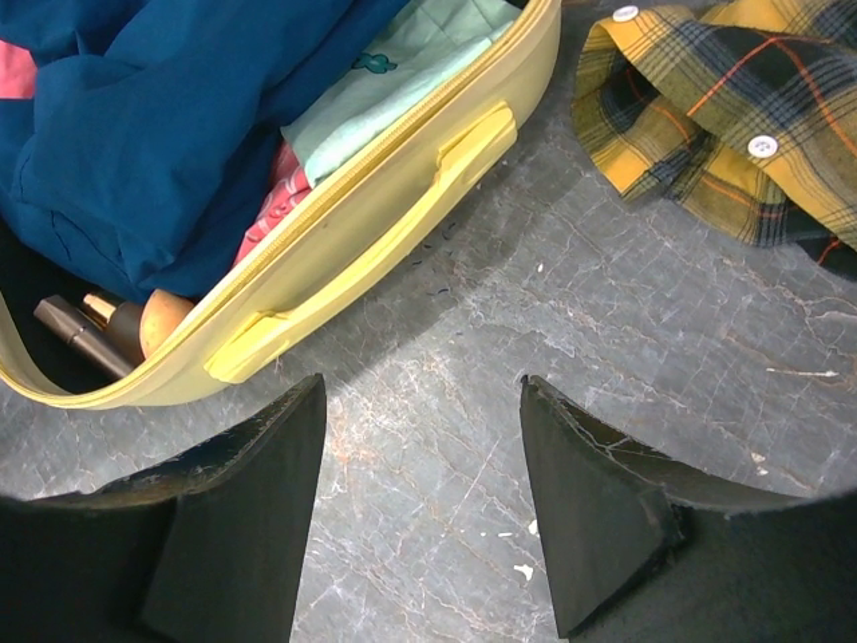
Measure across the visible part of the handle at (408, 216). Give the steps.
Physical span ≈ 21.3 cm
Endpoints: (225, 381), (515, 121)
Apparent span = √((515 − 225)² + (381 − 121)²) = 389 px
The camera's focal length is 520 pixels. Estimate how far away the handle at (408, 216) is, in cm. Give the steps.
Distance = focal length × physical span / apparent span = 520 × 21.3 / 389 = 28.5 cm
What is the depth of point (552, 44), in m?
0.277
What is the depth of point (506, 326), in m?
0.336
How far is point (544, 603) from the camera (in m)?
0.297
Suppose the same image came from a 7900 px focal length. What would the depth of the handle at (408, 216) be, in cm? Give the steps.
Distance = focal length × physical span / apparent span = 7900 × 21.3 / 389 = 432.6 cm
